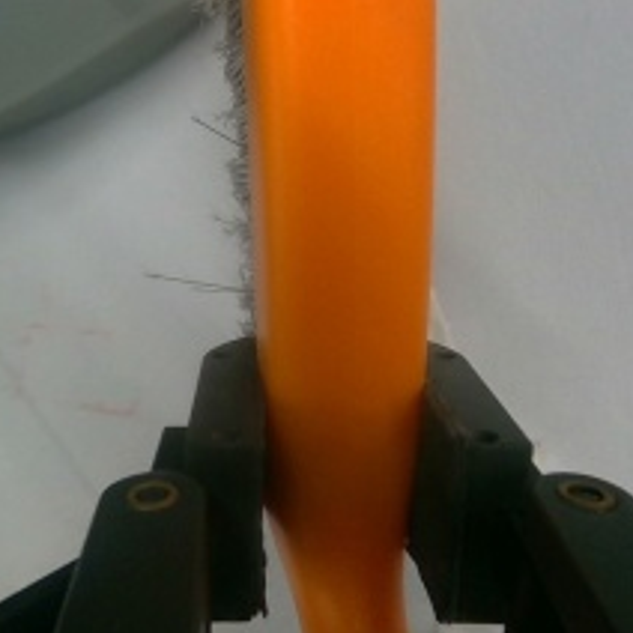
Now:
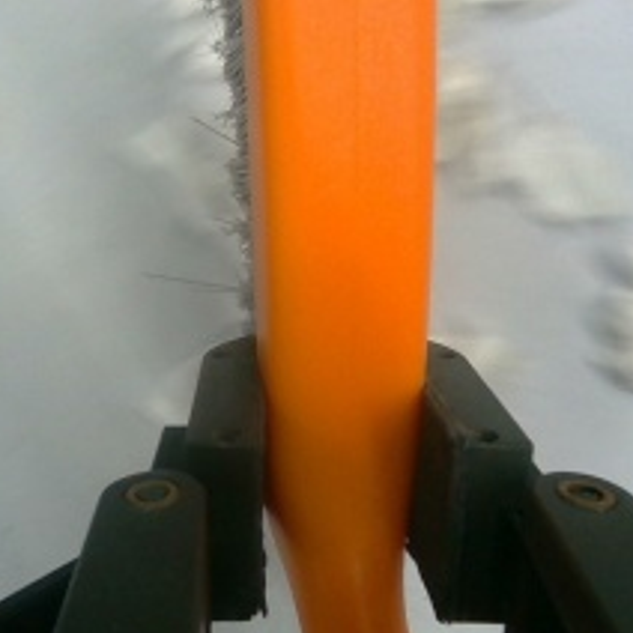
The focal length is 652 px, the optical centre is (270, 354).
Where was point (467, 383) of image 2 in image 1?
on the gripper
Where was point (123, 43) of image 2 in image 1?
out of view
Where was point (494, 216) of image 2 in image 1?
out of view
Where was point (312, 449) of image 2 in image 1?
moved
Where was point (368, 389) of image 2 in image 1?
moved
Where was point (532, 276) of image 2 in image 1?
out of view
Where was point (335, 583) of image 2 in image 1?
moved
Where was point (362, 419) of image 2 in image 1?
moved
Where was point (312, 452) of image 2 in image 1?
moved
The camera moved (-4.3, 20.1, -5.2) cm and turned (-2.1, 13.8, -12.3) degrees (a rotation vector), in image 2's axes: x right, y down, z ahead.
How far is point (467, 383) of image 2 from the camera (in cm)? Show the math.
In image 1: it moves with the camera, so can't triangulate
Depth ≈ 9.1 cm
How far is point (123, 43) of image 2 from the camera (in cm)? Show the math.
In image 1: out of view, so can't triangulate
Depth ≈ 21.0 cm
